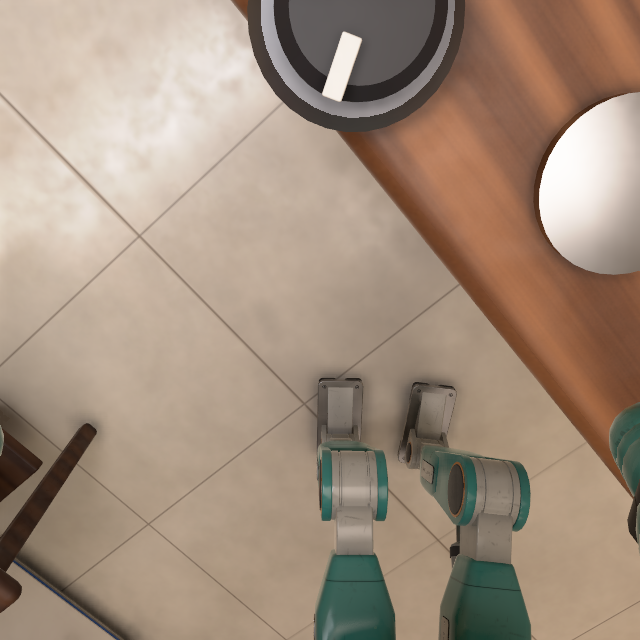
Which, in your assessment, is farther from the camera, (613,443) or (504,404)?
(504,404)

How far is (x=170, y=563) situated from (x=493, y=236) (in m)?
1.35

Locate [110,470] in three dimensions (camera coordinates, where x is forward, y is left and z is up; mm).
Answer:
(1352, 486, -349)

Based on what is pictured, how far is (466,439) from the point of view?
1333mm

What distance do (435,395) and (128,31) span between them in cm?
92.6

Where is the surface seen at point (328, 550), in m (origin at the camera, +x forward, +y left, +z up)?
(1.440, -0.021, -0.569)

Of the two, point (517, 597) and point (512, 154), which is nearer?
point (512, 154)

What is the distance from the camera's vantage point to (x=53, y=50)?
3.421ft

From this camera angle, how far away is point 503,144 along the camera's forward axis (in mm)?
357

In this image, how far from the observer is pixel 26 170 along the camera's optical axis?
43.89 inches

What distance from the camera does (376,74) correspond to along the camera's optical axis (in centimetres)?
28.4

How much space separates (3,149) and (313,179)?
58.8cm

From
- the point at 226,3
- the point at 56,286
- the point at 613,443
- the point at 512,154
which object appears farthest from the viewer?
the point at 56,286

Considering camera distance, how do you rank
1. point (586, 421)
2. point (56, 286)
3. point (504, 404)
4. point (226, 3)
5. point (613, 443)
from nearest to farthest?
point (613, 443) < point (586, 421) < point (226, 3) < point (56, 286) < point (504, 404)

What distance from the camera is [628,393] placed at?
16.44 inches

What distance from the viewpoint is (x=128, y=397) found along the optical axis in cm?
128.6

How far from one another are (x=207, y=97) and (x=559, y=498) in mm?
1187

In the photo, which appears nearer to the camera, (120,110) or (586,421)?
(586,421)

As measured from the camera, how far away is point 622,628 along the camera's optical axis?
1.54m

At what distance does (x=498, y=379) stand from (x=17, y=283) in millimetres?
1036

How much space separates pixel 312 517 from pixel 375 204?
2.494 feet

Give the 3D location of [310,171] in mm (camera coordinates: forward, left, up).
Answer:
(1121, 18, 286)

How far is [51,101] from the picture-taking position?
1.07 meters
